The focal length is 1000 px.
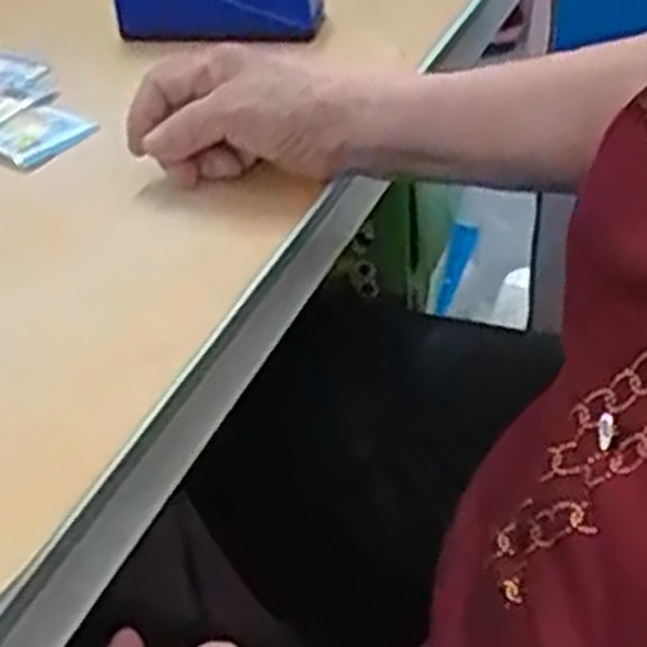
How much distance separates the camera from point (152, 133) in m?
0.554

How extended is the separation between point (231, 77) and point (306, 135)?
5.3cm

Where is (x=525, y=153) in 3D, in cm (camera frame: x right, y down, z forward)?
(10.9, -9.1, 53.5)

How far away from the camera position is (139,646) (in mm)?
436

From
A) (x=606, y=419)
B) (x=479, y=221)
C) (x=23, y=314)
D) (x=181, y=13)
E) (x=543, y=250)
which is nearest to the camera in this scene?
(x=606, y=419)

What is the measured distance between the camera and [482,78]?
0.533 m

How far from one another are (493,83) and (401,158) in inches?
2.55

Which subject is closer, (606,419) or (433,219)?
(606,419)

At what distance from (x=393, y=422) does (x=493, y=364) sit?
8.1cm

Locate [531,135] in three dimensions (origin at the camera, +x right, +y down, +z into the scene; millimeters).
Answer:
(112, -101, 534)

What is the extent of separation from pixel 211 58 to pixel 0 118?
0.165 meters

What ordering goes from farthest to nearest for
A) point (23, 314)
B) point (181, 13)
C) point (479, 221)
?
point (479, 221), point (181, 13), point (23, 314)

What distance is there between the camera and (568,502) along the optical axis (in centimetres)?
35.1

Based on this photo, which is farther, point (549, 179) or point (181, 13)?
point (181, 13)

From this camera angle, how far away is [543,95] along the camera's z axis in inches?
21.03

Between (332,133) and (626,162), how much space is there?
0.215 m

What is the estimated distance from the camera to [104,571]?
1.396 feet

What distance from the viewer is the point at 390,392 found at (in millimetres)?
666

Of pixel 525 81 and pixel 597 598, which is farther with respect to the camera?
pixel 525 81

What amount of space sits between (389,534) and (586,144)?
0.293m

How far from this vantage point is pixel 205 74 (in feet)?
1.800

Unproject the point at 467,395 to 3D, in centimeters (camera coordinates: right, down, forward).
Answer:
(9.8, 4.9, 68.2)

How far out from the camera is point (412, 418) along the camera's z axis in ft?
2.192
